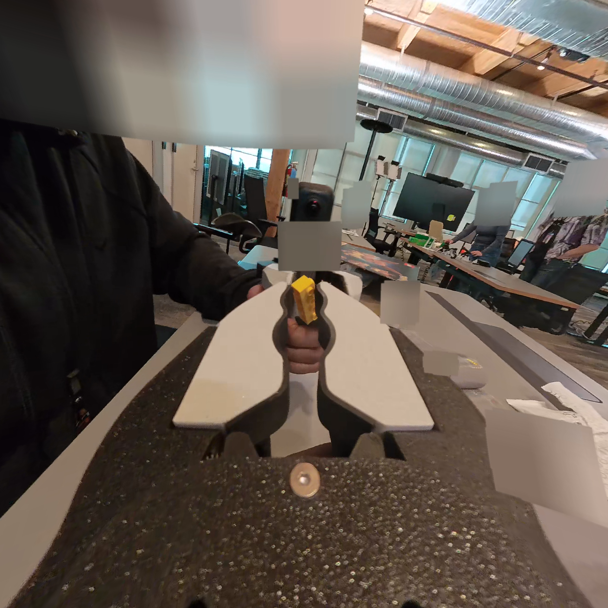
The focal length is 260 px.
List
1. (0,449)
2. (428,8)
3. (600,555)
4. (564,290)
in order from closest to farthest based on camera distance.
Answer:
(0,449)
(600,555)
(564,290)
(428,8)

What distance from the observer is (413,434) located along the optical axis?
0.062 m

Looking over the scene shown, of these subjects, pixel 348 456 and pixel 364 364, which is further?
pixel 348 456

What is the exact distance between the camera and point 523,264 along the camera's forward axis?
3248mm

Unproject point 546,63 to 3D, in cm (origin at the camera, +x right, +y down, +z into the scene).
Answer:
(289.9, -288.0, 305.4)

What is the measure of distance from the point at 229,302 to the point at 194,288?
2.42 inches

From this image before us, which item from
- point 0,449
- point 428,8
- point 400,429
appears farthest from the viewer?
point 428,8

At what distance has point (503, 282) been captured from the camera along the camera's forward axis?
2252 millimetres

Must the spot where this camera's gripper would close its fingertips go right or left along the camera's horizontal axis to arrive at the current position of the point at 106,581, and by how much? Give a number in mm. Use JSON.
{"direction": "left", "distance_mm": 29}

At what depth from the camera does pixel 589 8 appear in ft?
5.728

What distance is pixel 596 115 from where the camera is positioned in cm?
382.5

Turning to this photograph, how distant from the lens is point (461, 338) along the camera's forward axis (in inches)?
21.24

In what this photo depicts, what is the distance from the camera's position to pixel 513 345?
0.569 metres

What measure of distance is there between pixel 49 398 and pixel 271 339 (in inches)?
7.69

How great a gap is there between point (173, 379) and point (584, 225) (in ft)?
13.842

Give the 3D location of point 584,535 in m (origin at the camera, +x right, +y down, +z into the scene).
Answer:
(0.238, 0.196, 0.217)

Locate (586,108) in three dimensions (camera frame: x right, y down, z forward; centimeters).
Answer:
(449.3, -311.4, 405.5)

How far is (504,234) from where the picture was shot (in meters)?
3.244

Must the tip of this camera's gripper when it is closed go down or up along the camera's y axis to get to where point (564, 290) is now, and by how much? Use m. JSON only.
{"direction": "up", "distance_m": 0.119}

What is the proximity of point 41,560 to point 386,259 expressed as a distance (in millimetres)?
757

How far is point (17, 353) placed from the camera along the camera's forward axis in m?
0.159

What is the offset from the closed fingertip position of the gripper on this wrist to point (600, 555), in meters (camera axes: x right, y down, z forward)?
(0.239, 0.211, 0.061)

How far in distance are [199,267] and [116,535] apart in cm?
36.5

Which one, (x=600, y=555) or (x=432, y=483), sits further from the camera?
(x=600, y=555)

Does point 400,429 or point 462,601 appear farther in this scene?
point 400,429

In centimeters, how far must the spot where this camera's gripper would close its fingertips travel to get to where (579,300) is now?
331.8

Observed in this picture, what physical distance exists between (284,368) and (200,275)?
33.2cm
